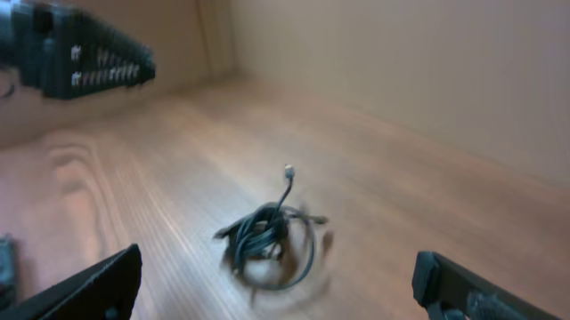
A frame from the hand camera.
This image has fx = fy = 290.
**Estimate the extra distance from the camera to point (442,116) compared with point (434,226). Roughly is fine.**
Approximately 0.15 m.

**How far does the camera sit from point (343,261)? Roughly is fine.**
Roughly 0.41 m from the viewpoint.

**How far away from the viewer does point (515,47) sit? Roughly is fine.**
The depth is 0.46 m.

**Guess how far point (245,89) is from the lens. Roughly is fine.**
Estimated at 0.92 m.

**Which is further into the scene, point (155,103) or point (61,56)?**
point (155,103)

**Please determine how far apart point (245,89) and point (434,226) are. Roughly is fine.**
roughly 0.68 m

